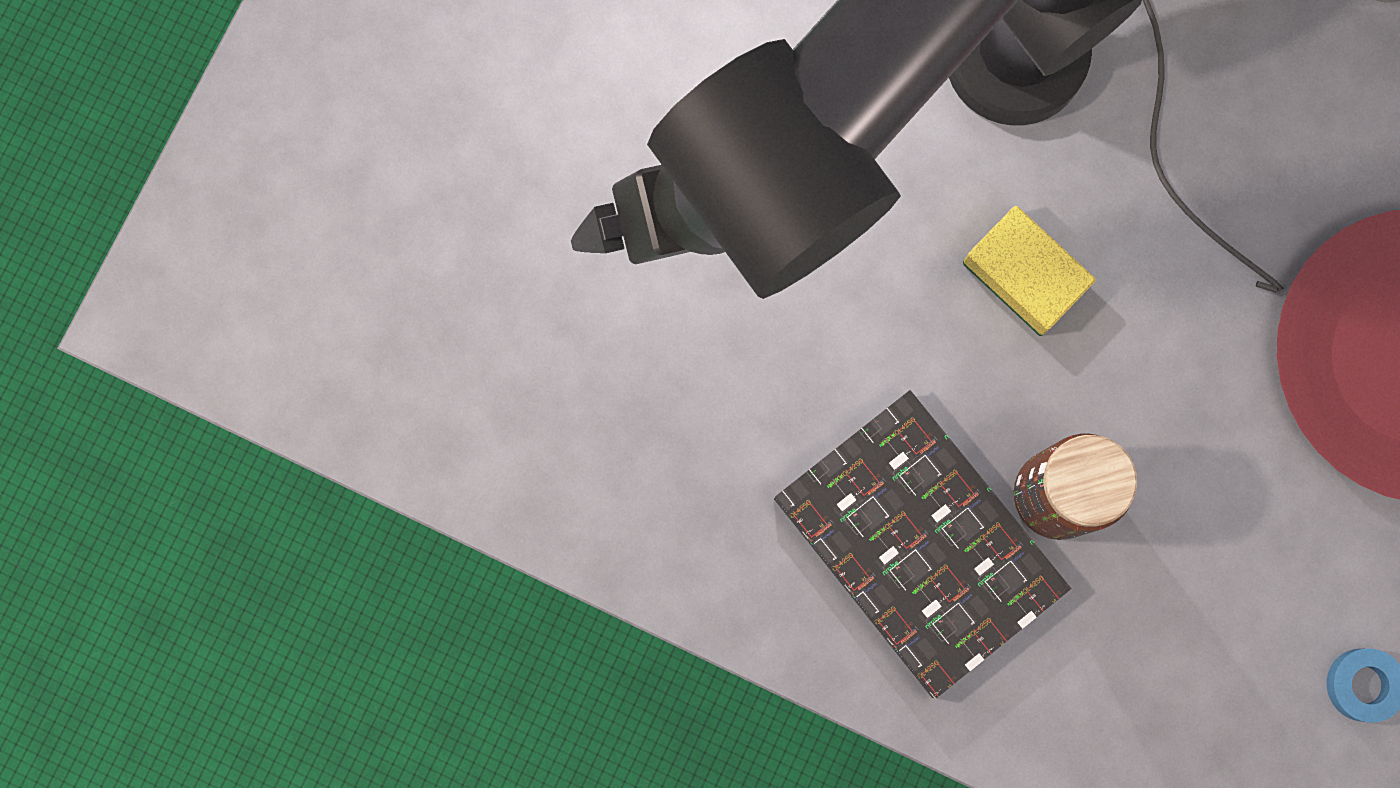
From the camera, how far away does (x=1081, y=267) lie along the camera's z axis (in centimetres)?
161.3

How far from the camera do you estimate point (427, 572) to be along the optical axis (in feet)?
8.250

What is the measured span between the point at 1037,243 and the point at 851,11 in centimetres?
65.8

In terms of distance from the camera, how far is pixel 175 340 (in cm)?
164.0

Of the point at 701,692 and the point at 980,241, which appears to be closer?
the point at 980,241

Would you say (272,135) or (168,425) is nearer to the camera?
(272,135)

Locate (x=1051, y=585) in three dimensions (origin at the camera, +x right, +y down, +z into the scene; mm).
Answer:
(298, 162, 1585)

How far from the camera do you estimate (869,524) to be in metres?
1.592

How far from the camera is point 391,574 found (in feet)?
8.248

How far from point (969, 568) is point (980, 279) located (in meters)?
0.256

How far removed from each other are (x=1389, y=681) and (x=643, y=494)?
654 millimetres

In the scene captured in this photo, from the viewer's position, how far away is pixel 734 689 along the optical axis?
2.495m

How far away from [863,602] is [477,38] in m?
0.608

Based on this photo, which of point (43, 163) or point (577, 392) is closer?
point (577, 392)

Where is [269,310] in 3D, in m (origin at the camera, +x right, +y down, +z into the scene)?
(-0.379, -0.073, 1.644)

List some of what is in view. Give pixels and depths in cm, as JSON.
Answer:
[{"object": "jar", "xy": [1075, 487], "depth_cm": 148.4}]

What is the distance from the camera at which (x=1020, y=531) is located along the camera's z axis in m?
1.592

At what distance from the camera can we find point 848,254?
165.3 cm
